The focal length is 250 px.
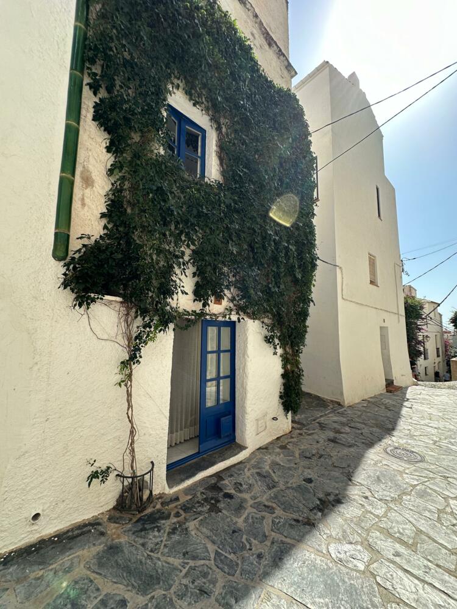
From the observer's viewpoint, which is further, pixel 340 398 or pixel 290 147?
pixel 340 398

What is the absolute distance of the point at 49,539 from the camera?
8.04 feet

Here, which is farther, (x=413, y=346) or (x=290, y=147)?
(x=413, y=346)

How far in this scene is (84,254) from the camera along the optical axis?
272 centimetres

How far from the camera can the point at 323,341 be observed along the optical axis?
8.07 meters

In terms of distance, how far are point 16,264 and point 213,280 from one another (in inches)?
92.6

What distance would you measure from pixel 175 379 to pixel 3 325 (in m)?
3.01

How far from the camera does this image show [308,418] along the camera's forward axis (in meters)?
6.33

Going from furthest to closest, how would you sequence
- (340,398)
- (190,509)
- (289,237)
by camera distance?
(340,398) > (289,237) > (190,509)

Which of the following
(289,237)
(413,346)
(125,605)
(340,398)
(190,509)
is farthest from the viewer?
(413,346)

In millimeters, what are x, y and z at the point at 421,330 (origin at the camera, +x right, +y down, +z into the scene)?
(11579, 1586, 14961)

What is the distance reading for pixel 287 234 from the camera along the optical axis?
530 cm

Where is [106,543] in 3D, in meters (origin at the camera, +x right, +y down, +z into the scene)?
(-1.19, 2.33, 2.44)

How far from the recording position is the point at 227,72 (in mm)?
4375

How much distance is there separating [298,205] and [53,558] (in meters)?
6.49

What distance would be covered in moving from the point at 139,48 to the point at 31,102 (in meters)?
1.74

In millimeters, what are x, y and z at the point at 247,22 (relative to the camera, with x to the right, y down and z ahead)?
(437, -6421, 5695)

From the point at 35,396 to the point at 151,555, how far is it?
73.5 inches

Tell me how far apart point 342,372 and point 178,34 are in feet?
27.5

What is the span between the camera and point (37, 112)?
265 centimetres

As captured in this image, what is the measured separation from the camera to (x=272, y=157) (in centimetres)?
502

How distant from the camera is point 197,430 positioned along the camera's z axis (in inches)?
190

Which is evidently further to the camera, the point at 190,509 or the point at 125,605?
the point at 190,509
